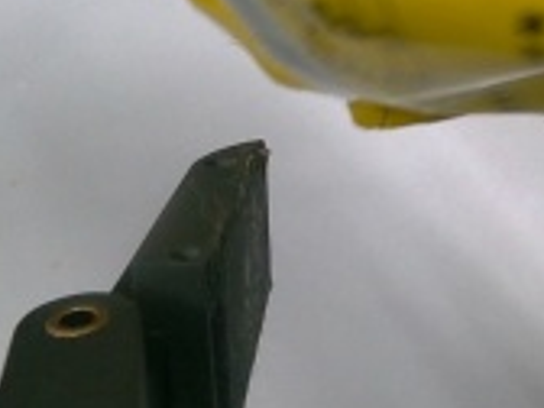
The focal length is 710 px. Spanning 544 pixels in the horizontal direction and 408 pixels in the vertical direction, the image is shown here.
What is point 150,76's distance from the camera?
26.8 centimetres

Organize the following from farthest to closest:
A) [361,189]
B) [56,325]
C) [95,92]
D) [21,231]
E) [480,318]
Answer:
1. [95,92]
2. [21,231]
3. [361,189]
4. [480,318]
5. [56,325]

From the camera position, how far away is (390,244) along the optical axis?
0.199 metres

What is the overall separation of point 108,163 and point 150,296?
0.180 meters

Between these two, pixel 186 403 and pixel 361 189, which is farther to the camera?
pixel 361 189

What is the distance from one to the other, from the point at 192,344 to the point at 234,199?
0.069ft

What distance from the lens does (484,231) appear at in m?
0.193

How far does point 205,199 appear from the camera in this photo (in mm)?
89

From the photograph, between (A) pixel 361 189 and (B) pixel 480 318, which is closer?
(B) pixel 480 318

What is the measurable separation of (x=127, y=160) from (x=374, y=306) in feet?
0.339

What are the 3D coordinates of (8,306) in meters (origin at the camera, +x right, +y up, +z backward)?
(-0.078, -0.030, -0.225)

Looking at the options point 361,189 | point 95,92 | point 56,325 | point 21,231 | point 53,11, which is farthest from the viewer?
point 53,11

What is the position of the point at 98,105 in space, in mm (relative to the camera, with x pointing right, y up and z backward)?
(-62, 36, -266)

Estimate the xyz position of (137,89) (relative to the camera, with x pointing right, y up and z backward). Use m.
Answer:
(-0.048, 0.043, -0.266)

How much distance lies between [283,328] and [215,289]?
0.121 m

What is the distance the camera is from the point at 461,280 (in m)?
0.186

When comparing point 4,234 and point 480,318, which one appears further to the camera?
point 4,234

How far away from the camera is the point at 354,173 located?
217 mm

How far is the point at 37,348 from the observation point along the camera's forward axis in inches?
2.72

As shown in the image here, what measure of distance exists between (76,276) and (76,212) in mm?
25

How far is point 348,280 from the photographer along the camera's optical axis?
197 millimetres

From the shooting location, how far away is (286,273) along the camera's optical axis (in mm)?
204

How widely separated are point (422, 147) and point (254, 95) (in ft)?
0.214
